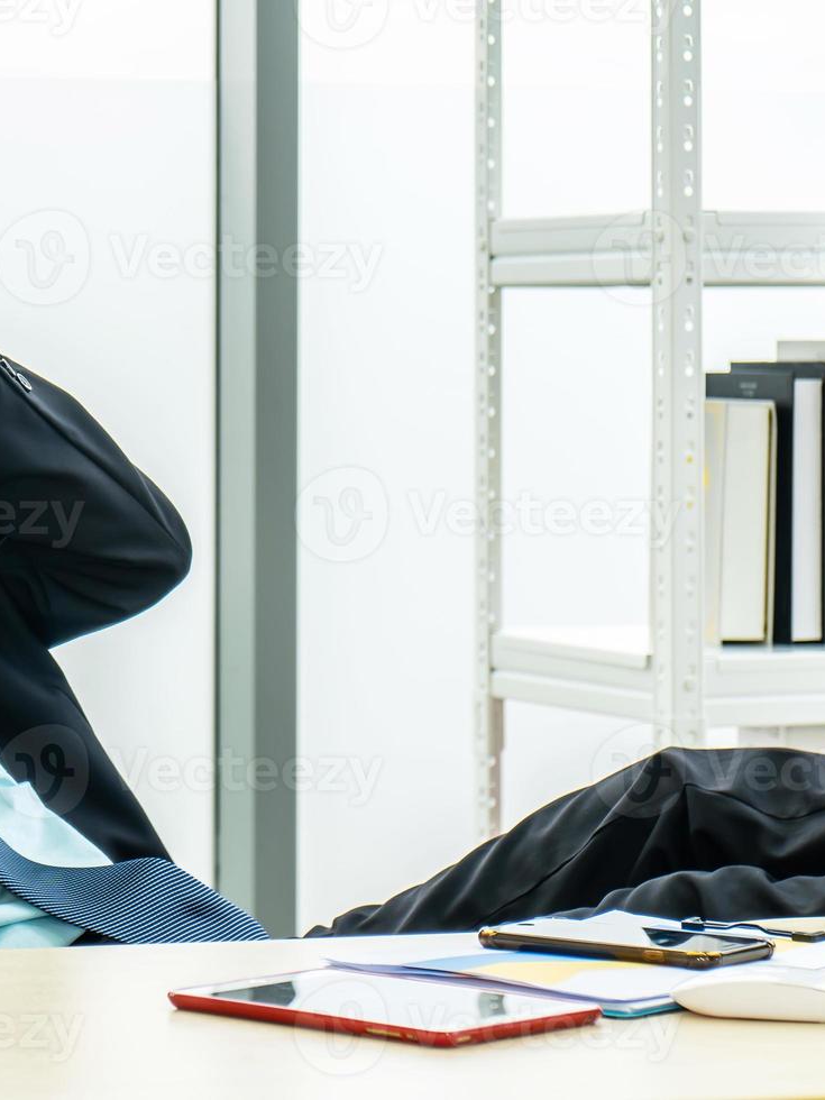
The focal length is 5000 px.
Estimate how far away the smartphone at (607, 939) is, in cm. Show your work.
Edges: (481, 928), (769, 958)
True size across the view ≈ 18.3 cm
Size in pixels = √((769 - 481)² + (958 - 928)²) = 290 px
Depth = focal length × true size / size in pixels = 5000 × 18.3 / 290 = 315.5 cm
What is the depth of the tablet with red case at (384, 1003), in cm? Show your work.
Edges: (169, 992), (599, 1017)
True size across the view ≈ 26.2 cm
Size in pixels = √((599 - 169)² + (1017 - 992)²) = 431 px
Depth = focal length × true size / size in pixels = 5000 × 26.2 / 431 = 303.9 cm
